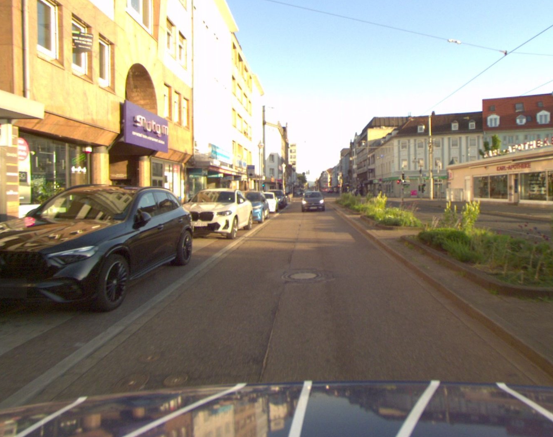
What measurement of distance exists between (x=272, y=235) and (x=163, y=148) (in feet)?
22.6

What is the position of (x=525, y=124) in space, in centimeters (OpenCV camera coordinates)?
(4085, -1526, 5701)

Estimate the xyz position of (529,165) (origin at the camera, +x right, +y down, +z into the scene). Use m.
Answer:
(18.37, -3.86, 25.45)

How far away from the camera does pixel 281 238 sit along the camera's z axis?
42.3 ft

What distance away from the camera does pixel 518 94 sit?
62.1m

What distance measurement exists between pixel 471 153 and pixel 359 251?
6141 cm

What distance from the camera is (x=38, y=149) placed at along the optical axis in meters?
14.1

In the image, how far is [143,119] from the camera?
1494 cm

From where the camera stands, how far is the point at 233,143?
3517 centimetres

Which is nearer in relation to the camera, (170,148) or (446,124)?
(170,148)

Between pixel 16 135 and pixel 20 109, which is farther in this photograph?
pixel 16 135

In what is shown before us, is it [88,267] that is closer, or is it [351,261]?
[88,267]

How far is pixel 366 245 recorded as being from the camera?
434 inches

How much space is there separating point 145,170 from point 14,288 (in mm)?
13560

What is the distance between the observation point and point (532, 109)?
58.8 m

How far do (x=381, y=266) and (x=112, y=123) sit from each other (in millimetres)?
10472

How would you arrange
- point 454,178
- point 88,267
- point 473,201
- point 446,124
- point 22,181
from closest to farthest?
point 88,267 → point 22,181 → point 473,201 → point 454,178 → point 446,124

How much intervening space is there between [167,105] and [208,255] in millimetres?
11375

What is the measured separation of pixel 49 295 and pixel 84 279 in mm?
385

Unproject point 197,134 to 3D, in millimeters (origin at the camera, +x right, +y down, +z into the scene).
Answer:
(-5038, -5548, 24900)

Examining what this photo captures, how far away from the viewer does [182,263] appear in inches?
306

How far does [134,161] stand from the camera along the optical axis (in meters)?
17.6

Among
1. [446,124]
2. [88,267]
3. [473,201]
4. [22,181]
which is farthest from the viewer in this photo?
[446,124]
